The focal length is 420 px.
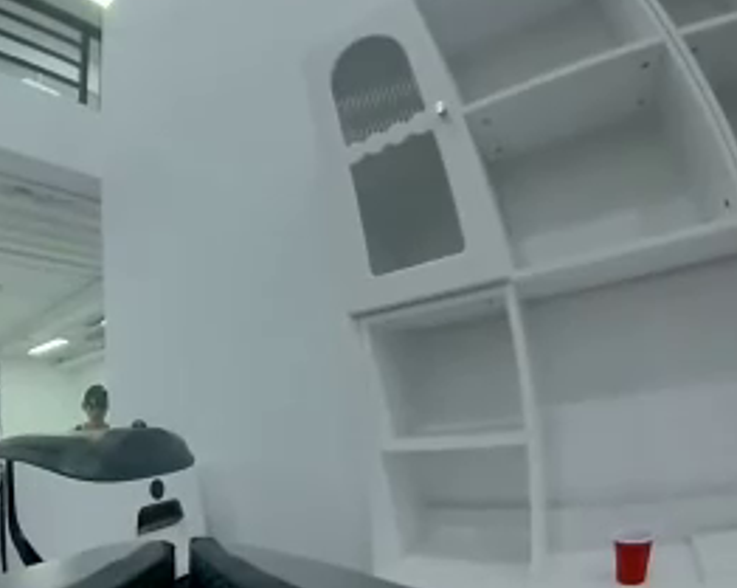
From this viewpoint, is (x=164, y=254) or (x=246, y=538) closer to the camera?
(x=246, y=538)

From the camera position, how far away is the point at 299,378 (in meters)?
1.09

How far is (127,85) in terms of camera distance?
166.9 cm

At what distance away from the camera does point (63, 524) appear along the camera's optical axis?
760mm

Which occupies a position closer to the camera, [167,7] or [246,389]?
[246,389]

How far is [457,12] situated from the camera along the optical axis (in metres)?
0.87

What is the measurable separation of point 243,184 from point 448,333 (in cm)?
73.3

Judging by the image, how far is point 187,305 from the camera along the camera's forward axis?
4.238ft

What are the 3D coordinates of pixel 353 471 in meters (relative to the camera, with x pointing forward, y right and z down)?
(0.984, -0.018, 0.412)

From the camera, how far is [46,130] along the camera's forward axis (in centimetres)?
146.9

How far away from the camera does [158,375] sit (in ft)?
4.26

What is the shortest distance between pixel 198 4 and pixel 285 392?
5.138 feet

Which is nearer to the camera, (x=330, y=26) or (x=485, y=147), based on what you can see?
(x=485, y=147)

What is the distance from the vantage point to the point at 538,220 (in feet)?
2.90

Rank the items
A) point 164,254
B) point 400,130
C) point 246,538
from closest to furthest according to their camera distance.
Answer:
point 400,130, point 246,538, point 164,254

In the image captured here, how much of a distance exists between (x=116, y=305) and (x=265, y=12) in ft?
3.96

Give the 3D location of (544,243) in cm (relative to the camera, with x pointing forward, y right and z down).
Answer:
(87.0, 33.8, -9.7)

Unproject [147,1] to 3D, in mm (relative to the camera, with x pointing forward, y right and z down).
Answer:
(1733, -950, -1514)

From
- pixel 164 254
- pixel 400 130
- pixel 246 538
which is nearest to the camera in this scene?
pixel 400 130

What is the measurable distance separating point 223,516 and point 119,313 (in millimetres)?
880

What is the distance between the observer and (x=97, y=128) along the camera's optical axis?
1.75 metres

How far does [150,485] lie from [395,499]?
24.76 inches

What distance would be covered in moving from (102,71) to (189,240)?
4.547 ft
